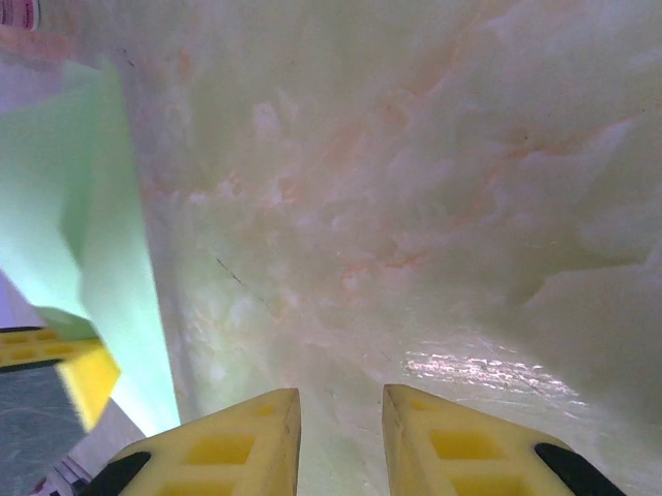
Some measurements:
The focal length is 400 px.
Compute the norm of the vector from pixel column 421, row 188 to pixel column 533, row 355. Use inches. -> roughly 2.1 inches
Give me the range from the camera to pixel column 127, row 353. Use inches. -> roughly 7.5 inches
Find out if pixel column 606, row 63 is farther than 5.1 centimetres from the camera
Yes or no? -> yes
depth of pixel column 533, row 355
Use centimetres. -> roughly 10.1 centimetres
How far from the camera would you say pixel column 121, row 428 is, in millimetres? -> roughly 337 millimetres
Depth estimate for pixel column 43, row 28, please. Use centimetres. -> roughly 26.5 centimetres
